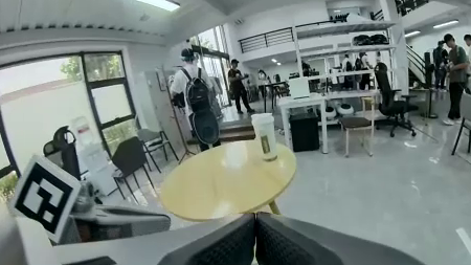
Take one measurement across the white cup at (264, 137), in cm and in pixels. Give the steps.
Actual size ~ 18.6 cm
Endpoints: (262, 113), (266, 159)
Size in pixels = sqrt((266 - 262)**2 + (159 - 113)**2) = 46 px
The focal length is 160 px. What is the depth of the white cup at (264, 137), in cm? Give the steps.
Depth = focal length * actual size / size in pixels = 160 * 18.6 / 46 = 64.7 cm
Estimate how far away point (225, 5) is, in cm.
273.9
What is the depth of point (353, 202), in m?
1.174
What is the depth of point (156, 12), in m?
2.220
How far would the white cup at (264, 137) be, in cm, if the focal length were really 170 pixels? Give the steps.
Depth = focal length * actual size / size in pixels = 170 * 18.6 / 46 = 68.7 cm
